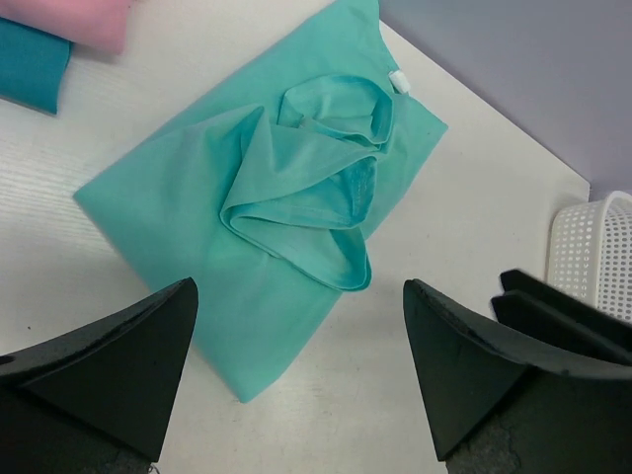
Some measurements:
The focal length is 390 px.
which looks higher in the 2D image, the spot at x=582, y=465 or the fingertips The fingertips
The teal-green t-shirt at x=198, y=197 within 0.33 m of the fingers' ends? Yes
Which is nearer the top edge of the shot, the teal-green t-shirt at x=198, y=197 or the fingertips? The teal-green t-shirt at x=198, y=197
